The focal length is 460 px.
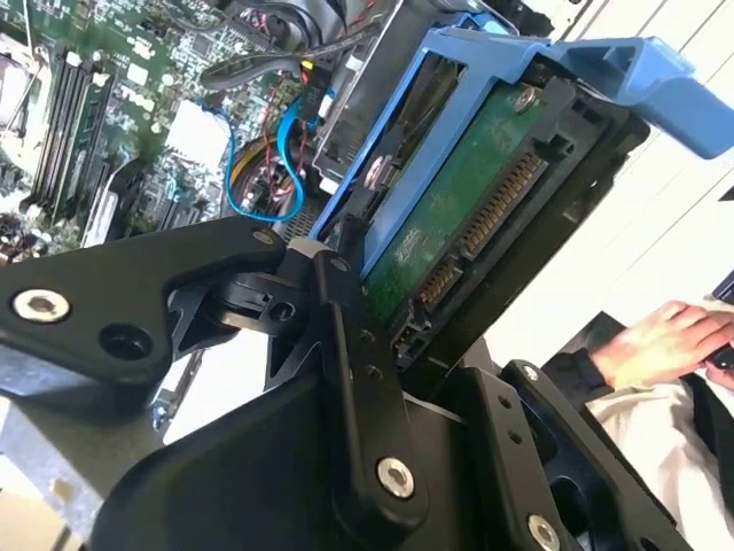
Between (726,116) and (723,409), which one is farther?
(723,409)

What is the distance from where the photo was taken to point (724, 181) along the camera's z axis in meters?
0.417

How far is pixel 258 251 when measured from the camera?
0.104m

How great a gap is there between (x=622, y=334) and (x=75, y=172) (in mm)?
694

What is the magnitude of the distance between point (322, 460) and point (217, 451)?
0.017 m

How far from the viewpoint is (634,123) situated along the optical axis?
0.263 ft

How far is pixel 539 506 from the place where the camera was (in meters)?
0.077

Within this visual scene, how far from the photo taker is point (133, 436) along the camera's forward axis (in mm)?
67

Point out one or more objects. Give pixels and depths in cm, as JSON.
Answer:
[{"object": "disk", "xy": [459, 218], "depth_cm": 10.3}]

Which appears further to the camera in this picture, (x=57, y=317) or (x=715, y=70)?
(x=715, y=70)

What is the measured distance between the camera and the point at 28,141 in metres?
0.383

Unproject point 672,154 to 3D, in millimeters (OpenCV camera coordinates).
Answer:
(274, -106, 401)

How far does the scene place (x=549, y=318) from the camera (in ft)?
1.636

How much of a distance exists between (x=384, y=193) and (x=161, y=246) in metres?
0.081

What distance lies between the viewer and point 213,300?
0.344 feet

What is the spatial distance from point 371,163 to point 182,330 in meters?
0.105

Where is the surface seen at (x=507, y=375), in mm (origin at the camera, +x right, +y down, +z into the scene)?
(38, 27, 120)

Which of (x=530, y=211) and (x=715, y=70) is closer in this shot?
(x=530, y=211)
